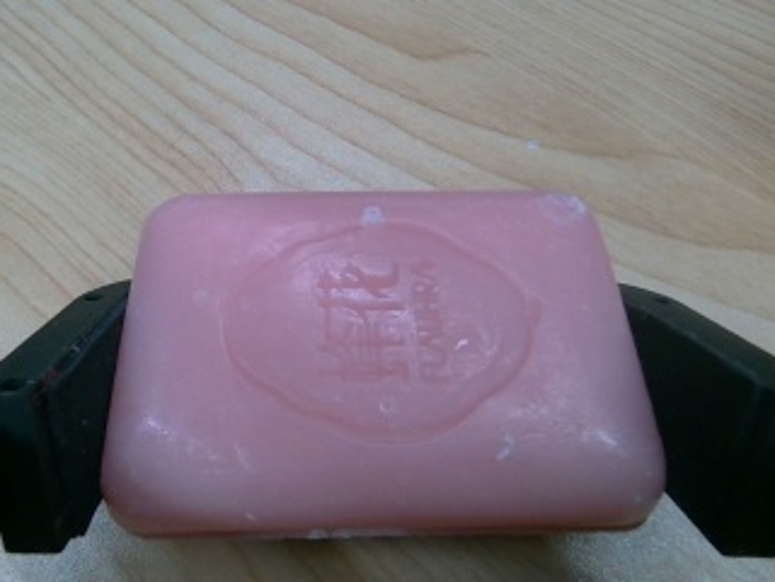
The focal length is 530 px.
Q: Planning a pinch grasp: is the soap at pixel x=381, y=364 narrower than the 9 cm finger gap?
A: yes
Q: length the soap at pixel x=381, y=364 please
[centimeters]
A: Roughly 7.1 cm.
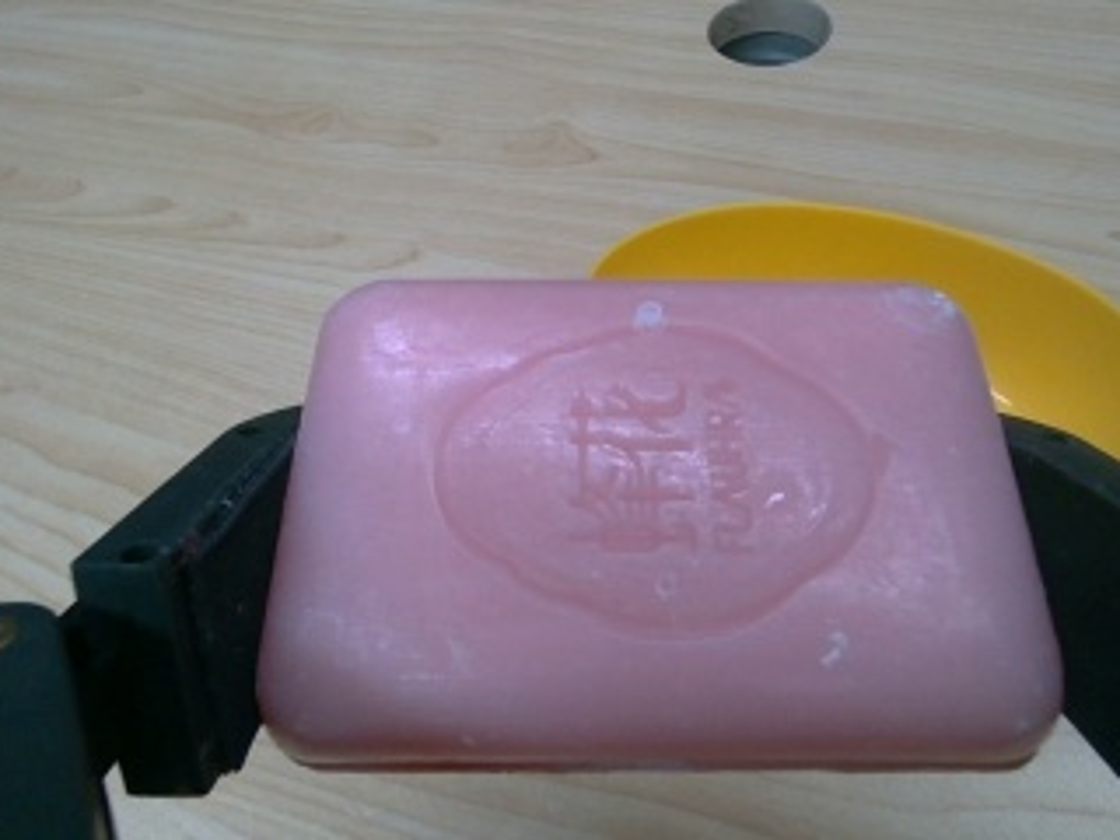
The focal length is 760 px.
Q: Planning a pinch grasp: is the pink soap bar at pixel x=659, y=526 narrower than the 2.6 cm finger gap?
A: no
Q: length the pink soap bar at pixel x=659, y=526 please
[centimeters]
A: Roughly 7.0 cm.
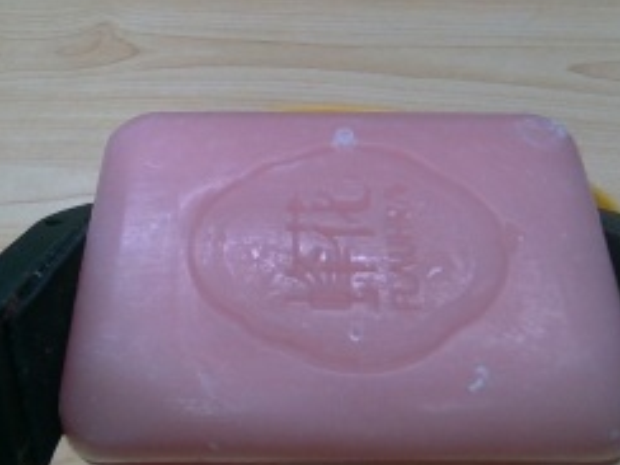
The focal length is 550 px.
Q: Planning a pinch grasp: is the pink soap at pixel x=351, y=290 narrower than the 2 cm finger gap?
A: no
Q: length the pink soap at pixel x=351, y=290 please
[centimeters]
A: Roughly 7.1 cm.
